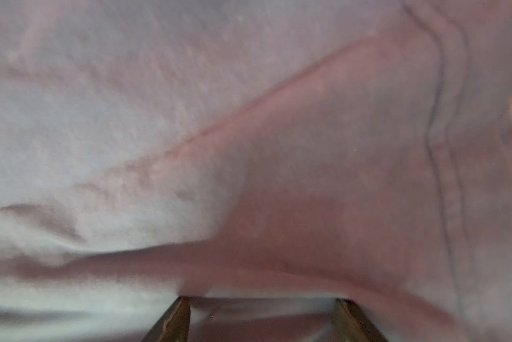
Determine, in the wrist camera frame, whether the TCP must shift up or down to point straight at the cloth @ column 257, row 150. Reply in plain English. That's a move up.
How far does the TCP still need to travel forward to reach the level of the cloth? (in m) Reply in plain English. I'd say 0.023 m.
